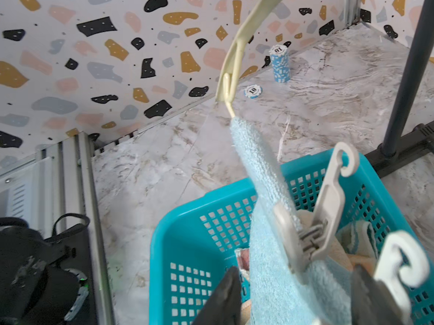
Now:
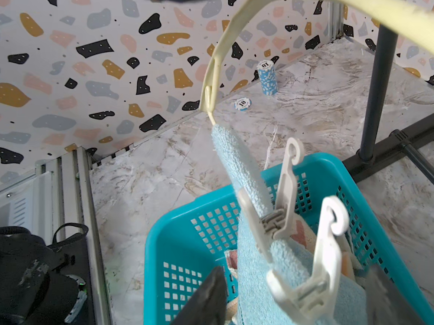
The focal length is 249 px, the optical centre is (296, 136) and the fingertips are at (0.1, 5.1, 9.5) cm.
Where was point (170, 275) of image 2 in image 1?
[178, 276]
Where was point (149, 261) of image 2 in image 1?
[155, 261]
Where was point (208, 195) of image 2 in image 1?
[219, 190]
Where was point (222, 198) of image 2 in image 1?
[235, 194]
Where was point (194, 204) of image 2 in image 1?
[204, 199]
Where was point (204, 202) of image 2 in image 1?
[215, 198]
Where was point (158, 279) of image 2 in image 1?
[164, 282]
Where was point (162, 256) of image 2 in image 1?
[169, 256]
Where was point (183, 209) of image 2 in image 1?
[192, 205]
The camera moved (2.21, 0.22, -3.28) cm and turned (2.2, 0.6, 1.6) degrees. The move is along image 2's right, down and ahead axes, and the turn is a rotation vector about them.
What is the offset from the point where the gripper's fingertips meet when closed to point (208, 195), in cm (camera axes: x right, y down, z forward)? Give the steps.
Match in image 1: (219, 190)
Lens distortion: small
Without the rotation = (219, 190) rotated by (-2.2, -0.6, -1.6) degrees = (217, 202)
Shift in x = 217 - 208 = 9 px, too small to triangulate
Depth ≈ 32.9 cm
Right of the camera ≈ -11.6 cm
Down from the camera ≈ 7.3 cm
Offset = (right, down, depth) - fingertips = (-11.6, 7.3, 32.9) - (0.1, 5.1, 9.5) = (-11.7, 2.2, 23.4) cm
Between the fingers? no
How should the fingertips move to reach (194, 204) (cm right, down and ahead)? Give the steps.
Match in image 1: (204, 199)
Lens distortion: small
Without the rotation = (204, 199) rotated by (-2.2, -0.6, -1.6) degrees = (202, 212)
Shift in x = 202 - 194 = 8 px, too small to triangulate
Depth ≈ 32.2 cm
Right of the camera ≈ -13.1 cm
Down from the camera ≈ 8.1 cm
Offset = (right, down, depth) - fingertips = (-13.1, 8.1, 32.2) - (0.1, 5.1, 9.5) = (-13.2, 3.0, 22.7) cm
Between the fingers? no
